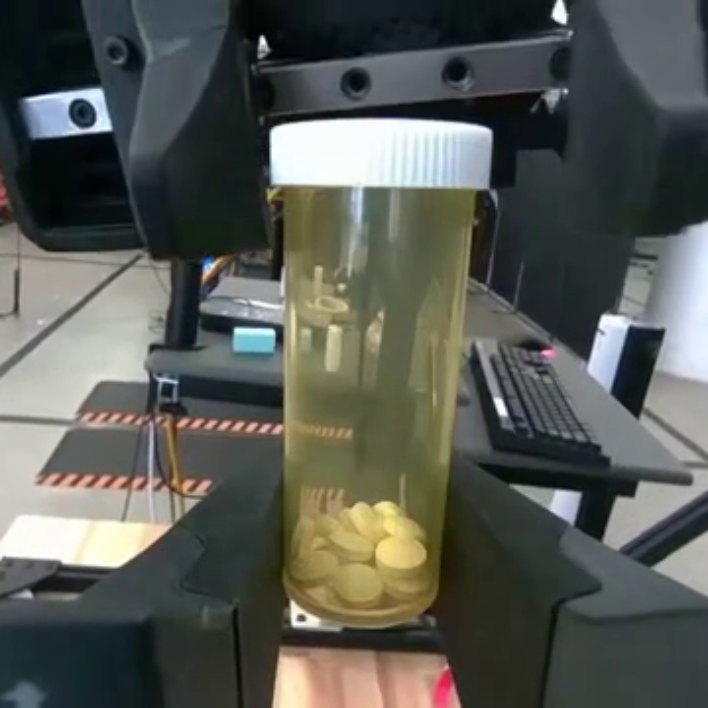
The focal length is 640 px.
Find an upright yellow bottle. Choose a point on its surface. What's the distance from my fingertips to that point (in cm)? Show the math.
Where the fingertips would meet: at (353, 471), depth: about 11.0 cm
Upright yellow bottle: at (376, 374), depth: about 7.7 cm
Ahead = object depth - fingertip depth = 7.7 - 11.0 = -3.3 cm
Right of the fingertips: about 0.0 cm
Down from the fingertips: about -1.7 cm
Total distance = sqrt(ahead^2 + right^2 + down^2) = sqrt((-3.3)^2 + 0.0^2 + (-1.7)^2) = 3.7 cm
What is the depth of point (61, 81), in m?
0.15
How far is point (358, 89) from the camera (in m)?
0.13
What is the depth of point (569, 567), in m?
0.06
